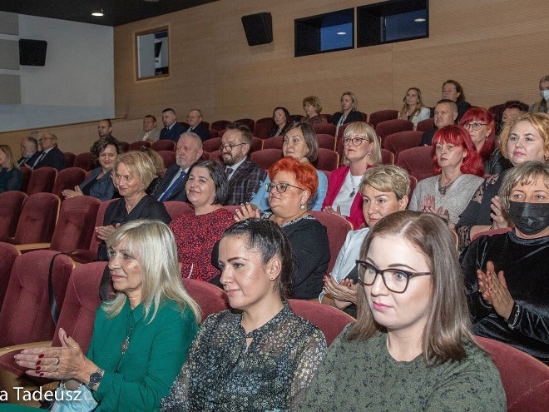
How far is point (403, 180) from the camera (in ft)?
7.76

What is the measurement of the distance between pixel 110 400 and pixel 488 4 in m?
6.59

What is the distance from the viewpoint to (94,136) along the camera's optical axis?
33.3 feet

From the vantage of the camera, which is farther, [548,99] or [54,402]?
[548,99]

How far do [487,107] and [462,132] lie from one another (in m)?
4.34

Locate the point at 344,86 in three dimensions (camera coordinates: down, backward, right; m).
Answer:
(-1.60, -8.50, 0.94)

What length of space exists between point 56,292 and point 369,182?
1.31 meters

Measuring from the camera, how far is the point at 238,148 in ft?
13.9

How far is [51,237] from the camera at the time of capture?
4262 mm

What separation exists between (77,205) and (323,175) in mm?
1526

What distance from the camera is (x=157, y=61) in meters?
11.6

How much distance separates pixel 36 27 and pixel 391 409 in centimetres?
1167

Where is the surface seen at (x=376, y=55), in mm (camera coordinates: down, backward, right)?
(-1927, -8159, 1304)

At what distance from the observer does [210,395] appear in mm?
1641

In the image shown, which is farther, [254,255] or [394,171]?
[394,171]

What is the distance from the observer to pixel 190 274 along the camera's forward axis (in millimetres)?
2797

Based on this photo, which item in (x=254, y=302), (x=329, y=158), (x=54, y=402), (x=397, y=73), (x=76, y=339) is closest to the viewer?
(x=254, y=302)

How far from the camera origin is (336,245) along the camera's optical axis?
274cm

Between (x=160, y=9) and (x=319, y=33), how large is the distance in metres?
3.20

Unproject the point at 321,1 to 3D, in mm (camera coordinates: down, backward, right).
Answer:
(-2769, -8634, 636)

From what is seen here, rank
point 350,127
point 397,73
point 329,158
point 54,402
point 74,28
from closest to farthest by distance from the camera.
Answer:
point 54,402, point 350,127, point 329,158, point 397,73, point 74,28

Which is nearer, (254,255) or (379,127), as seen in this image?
(254,255)

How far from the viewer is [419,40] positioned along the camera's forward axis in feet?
25.2
